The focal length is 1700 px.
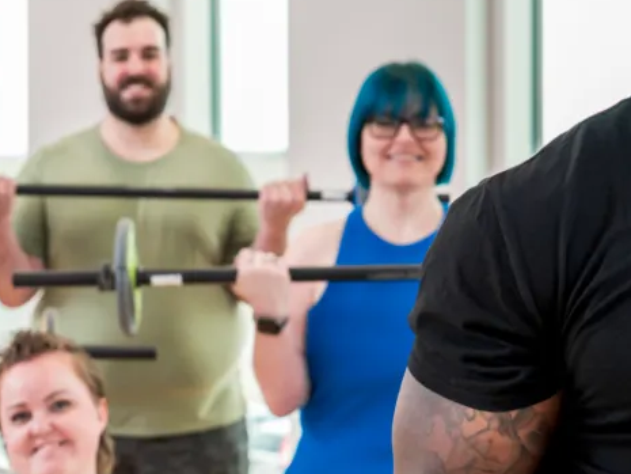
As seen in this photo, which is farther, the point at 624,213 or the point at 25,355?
the point at 25,355

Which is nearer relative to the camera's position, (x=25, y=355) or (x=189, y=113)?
(x=25, y=355)

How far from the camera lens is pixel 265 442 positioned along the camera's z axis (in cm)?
571

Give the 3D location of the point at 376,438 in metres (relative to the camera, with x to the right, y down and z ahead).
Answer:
(0.10, 0.31, 2.68)

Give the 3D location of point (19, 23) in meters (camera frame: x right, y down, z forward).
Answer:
(-1.18, -0.85, 6.79)

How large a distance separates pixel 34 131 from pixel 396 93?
3680mm

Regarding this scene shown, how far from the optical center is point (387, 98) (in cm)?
285

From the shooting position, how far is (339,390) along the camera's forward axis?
272 centimetres

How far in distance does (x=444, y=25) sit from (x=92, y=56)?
1888 mm

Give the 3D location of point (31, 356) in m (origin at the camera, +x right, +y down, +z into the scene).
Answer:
(-0.44, 0.18, 2.65)

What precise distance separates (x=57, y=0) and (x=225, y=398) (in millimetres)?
2981

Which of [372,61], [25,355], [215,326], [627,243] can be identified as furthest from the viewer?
[372,61]

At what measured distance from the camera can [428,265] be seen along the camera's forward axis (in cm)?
136

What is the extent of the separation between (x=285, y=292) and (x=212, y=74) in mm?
2865

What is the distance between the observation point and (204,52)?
18.3 feet

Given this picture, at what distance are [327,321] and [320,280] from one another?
0.08 metres

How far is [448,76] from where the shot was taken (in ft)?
14.7

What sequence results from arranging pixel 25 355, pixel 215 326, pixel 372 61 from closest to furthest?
pixel 25 355 < pixel 215 326 < pixel 372 61

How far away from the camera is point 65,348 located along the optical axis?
268cm

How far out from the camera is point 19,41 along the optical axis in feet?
22.3

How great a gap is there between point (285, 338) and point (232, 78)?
2846mm

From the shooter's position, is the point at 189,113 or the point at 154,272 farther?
the point at 189,113

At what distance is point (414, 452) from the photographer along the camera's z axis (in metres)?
1.36
